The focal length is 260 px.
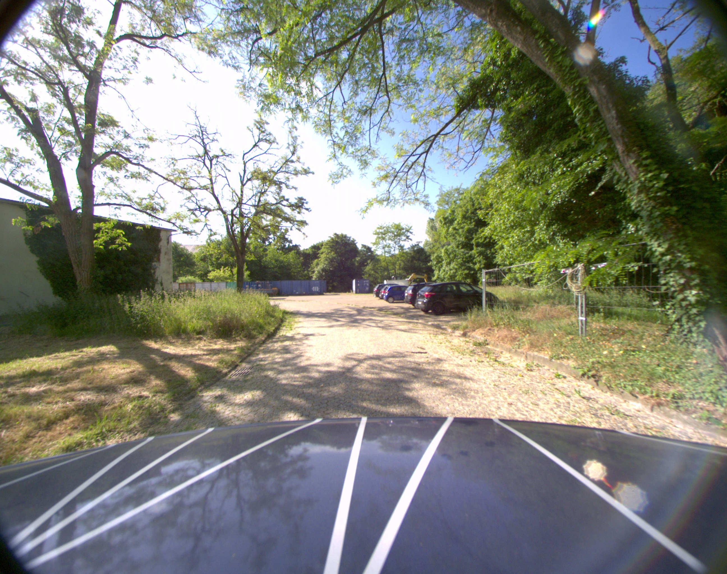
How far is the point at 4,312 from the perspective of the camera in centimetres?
920

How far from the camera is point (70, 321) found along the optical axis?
27.2 feet

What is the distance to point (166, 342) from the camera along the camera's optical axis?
7627 mm

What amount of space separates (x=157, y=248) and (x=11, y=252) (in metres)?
7.39

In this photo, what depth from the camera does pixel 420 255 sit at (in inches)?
2254

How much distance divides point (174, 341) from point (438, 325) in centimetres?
896

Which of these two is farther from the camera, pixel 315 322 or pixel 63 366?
pixel 315 322

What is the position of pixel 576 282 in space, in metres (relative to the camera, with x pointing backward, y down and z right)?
(-5.04, -0.13, 4.18)

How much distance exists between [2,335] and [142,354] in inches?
220

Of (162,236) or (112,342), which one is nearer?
(112,342)

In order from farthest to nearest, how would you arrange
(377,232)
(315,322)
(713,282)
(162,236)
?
(377,232) → (162,236) → (315,322) → (713,282)

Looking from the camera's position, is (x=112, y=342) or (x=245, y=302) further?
(x=245, y=302)

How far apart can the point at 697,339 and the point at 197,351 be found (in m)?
9.14

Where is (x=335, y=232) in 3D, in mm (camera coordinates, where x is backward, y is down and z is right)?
(-58689, -13180, -6805)

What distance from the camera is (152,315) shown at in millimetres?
8692

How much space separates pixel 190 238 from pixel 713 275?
14570 millimetres

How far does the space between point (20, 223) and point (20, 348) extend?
593 centimetres

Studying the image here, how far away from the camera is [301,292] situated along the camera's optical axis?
43.4 meters

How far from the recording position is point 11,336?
7.81m

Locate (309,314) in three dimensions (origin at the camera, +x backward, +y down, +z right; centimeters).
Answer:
(-1578, 153, -341)

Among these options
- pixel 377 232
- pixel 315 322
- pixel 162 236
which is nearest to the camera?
pixel 315 322

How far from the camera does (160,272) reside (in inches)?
670

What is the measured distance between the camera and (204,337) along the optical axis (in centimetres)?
794
